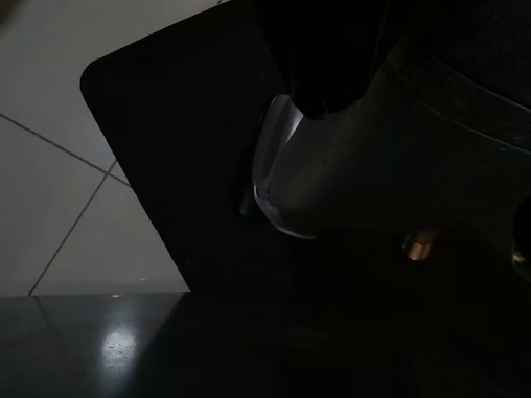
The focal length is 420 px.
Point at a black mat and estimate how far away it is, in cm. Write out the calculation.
Location: (192, 162)
Edges: (160, 30), (267, 288)
Span in the image = sqrt((267 - 160)**2 + (288 - 30)**2) = 279 px
Physical span ~ 39.6 cm
Distance from the camera = focal length * physical span / span in the image = 420 * 39.6 / 279 = 59.6 cm
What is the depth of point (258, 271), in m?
0.578
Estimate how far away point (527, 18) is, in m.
0.114
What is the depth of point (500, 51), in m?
0.116
